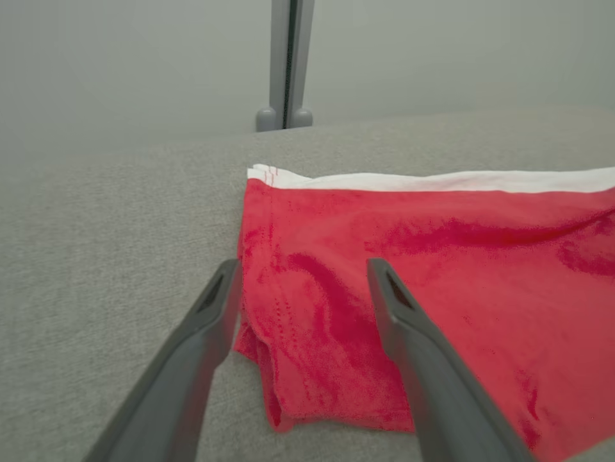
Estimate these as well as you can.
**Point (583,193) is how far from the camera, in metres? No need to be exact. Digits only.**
0.19

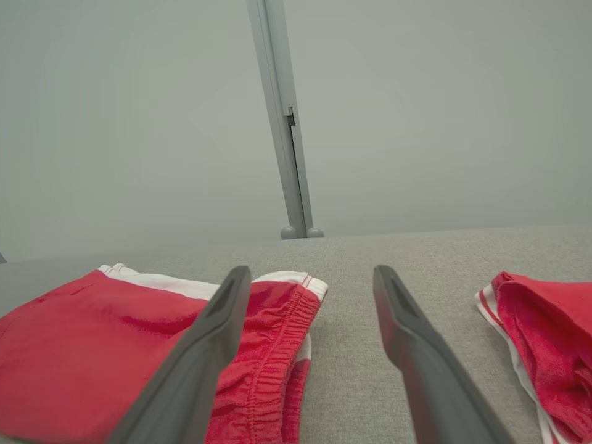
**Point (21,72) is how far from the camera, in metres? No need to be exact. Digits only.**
0.70

